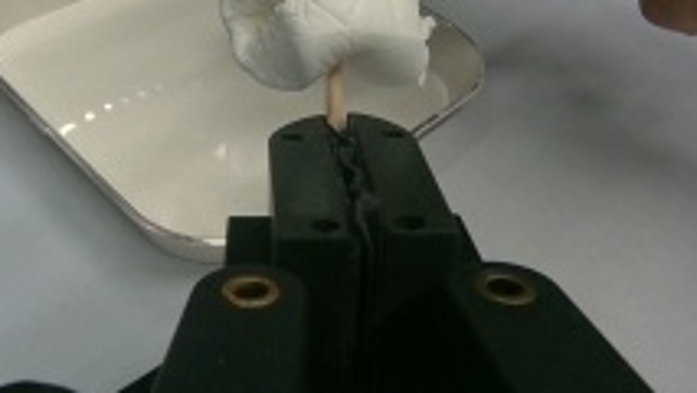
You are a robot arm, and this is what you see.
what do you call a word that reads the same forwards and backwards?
a palindrome
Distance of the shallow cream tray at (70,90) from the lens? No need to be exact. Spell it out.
twenty-four centimetres
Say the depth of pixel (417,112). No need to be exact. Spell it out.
twenty-six centimetres
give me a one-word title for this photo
gripper
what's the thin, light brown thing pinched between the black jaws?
a wooden stick
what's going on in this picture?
a black gripper is holding a thin wooden stick with a white, crumpled-looking wad at its end, with a pale, shallow tray on a grey surface behind it.
